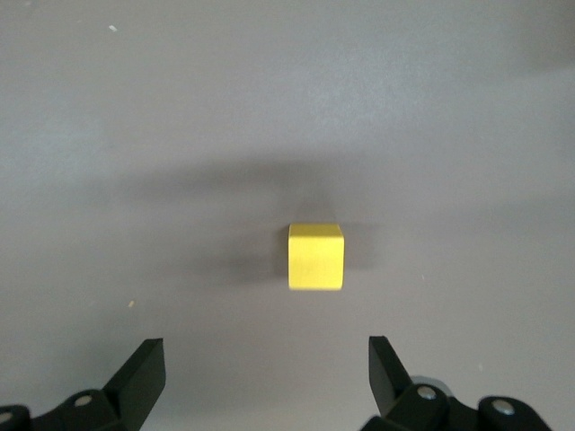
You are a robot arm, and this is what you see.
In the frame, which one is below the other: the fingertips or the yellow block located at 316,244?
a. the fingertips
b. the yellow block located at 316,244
a.
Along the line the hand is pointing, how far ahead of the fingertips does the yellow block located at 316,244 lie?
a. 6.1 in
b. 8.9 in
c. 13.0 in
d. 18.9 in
a.
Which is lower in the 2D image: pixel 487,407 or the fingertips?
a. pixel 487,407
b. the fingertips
a.
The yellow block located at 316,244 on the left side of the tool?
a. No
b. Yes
a.
